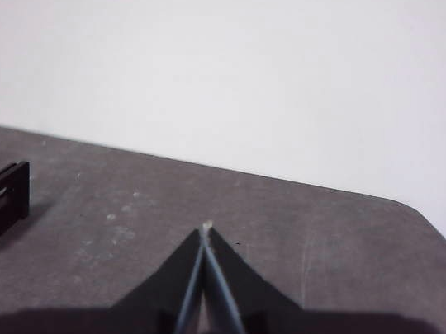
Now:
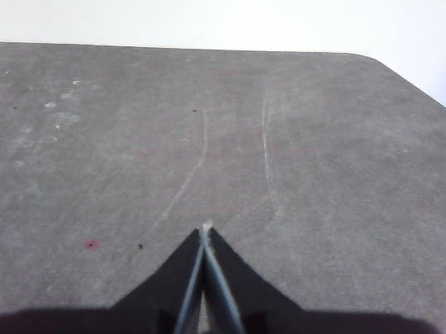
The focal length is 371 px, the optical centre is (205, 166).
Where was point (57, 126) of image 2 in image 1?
[114, 242]
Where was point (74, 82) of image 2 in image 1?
[134, 195]
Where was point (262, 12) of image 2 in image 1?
[311, 152]
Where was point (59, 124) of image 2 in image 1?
[116, 239]
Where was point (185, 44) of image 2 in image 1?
[236, 167]
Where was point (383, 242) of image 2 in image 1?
out of view
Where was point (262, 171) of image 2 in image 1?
hidden
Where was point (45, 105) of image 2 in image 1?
[106, 217]
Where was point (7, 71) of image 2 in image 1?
[78, 173]
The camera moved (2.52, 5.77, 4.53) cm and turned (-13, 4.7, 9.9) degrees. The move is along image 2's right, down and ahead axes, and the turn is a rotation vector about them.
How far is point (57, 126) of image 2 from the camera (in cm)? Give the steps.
Same point in image 1: (114, 242)
Lens distortion: small
Corrected for the turn = (114, 242) rotated by (13, -4.7, -9.9) degrees = (91, 175)
Shift in y = 175 - 126 = 49 px
Pixels from centre = 175 - 166 = 9 px
Depth = (focal length × move down - pixels from centre × move ahead) / shift = (371 × 5.77 - 9 × 4.53) / 49 = (2140.67 - 40.77) / 49 = 2099.9 / 49 = 42.9 cm
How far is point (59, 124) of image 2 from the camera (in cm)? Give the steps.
Same point in image 1: (116, 239)
Lens distortion: small
Corrected for the turn = (116, 239) rotated by (13, -4.7, -9.9) degrees = (92, 172)
Shift in y = 172 - 124 = 48 px
Pixels from centre = 172 - 166 = 6 px
Depth = (focal length × move down - pixels from centre × move ahead) / shift = (371 × 5.77 - 6 × 4.53) / 48 = (2140.67 - 27.18) / 48 = 2113.49 / 48 = 44.0 cm
